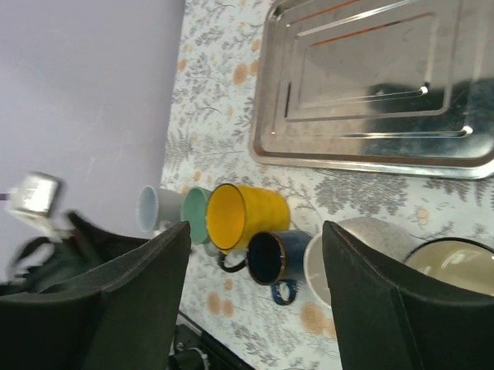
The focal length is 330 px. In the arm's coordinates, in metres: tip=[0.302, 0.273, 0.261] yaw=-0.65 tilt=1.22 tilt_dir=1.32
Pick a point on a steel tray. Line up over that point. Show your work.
Steel tray: pixel (399, 78)
Spot straight below the gripper: (440, 236)
Gap right in the image ≈ -0.026 m
Gap up in the image ≈ 0.174 m
Image right, in the arm's axes = (cos(yaw), sin(yaw)) = (cos(-0.65), sin(-0.65)) = (0.796, -0.605)
Image up, in the arm's axes = (-sin(yaw), cos(yaw)) = (0.605, 0.796)
Move = gap right * image right + gap up * image up = -0.026 * (0.796, -0.605) + 0.174 * (0.605, 0.796) = (0.085, 0.154) m
New position = tip + move = (0.302, 0.273) + (0.085, 0.154) = (0.387, 0.427) m
Distance to move = sqrt(0.085^2 + 0.154^2) = 0.176 m
Lined up before moving (within 0.02 m)? 0.176 >= 0.02, so no
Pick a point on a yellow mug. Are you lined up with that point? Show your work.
Yellow mug: pixel (264, 211)
Spot straight below the gripper: (440, 236)
Gap right in the image ≈ -0.196 m
Gap up in the image ≈ 0.035 m
Image right, in the arm's axes = (cos(yaw), sin(yaw)) = (cos(-0.65), sin(-0.65)) = (0.796, -0.605)
Image up, in the arm's axes = (-sin(yaw), cos(yaw)) = (0.605, 0.796)
Move = gap right * image right + gap up * image up = -0.196 * (0.796, -0.605) + 0.035 * (0.605, 0.796) = (-0.135, 0.146) m
New position = tip + move = (0.302, 0.273) + (-0.135, 0.146) = (0.167, 0.419) m
Distance to move = sqrt((-0.135)^2 + 0.146^2) = 0.199 m
Lined up (within 0.02 m)? 0.199 >= 0.02, so no
